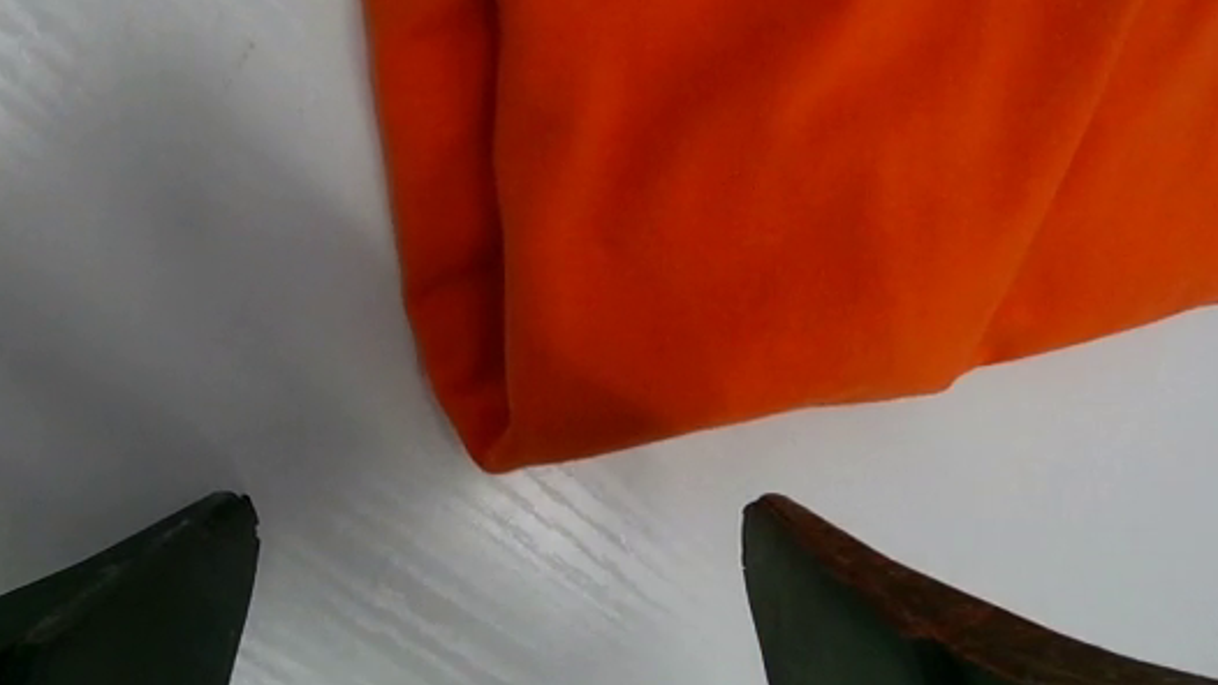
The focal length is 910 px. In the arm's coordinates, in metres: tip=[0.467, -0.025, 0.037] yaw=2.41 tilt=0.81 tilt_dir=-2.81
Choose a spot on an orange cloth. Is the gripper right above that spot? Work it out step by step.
Orange cloth: at (762, 130)
Going straight down, the gripper lands at: (450, 483)
Gap right in the image: about 0.043 m
Gap up in the image: about 0.061 m
Image right, in the arm's axes = (cos(yaw), sin(yaw)) = (cos(2.41), sin(2.41)) = (-0.744, 0.668)
Image up, in the arm's axes = (-sin(yaw), cos(yaw)) = (-0.668, -0.744)
Move = gap right * image right + gap up * image up = 0.043 * (-0.744, 0.668) + 0.061 * (-0.668, -0.744) = (-0.073, -0.017) m
New position = tip + move = (0.467, -0.025) + (-0.073, -0.017) = (0.394, -0.042) m
Distance to move = sqrt((-0.073)^2 + (-0.017)^2) = 0.075 m
Lined up (within 0.02 m)? 0.075 >= 0.02, so no
